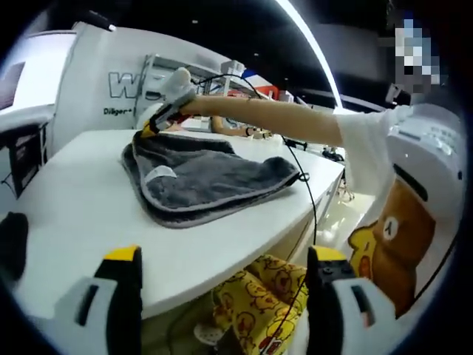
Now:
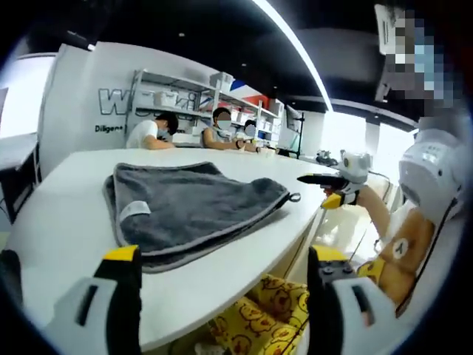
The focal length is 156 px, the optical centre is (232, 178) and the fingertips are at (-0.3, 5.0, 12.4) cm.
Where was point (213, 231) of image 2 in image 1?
[234, 194]
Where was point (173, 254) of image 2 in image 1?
[199, 211]
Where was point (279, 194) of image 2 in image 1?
[291, 172]
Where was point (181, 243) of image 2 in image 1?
[206, 202]
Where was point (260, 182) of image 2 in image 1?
[274, 160]
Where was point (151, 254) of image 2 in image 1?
[178, 210]
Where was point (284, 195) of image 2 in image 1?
[295, 173]
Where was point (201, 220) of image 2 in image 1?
[222, 185]
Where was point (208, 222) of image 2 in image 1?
[228, 188]
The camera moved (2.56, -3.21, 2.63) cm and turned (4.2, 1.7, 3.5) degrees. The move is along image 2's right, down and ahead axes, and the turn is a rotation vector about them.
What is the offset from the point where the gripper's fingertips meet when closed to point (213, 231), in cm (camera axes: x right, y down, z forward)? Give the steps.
Match in image 1: (234, 194)
Lens distortion: too large to triangulate
Estimated depth ≈ 21.2 cm
Right of the camera ≈ -2.7 cm
Down from the camera ≈ 7.5 cm
From the fingertips = (right, down, depth) - fingertips = (-2.7, 7.5, 21.2) - (-0.3, 5.0, 12.4) = (-2.4, 2.5, 8.8) cm
Would closing now pinch that exact spot? no
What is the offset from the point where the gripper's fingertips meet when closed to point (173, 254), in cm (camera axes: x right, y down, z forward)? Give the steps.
Match in image 1: (199, 211)
Lens distortion: too large to triangulate
Estimated depth ≈ 16.3 cm
Right of the camera ≈ -7.1 cm
Down from the camera ≈ 9.2 cm
From the fingertips = (right, down, depth) - fingertips = (-7.1, 9.2, 16.3) - (-0.3, 5.0, 12.4) = (-6.8, 4.2, 3.9) cm
Would closing now pinch that exact spot? no
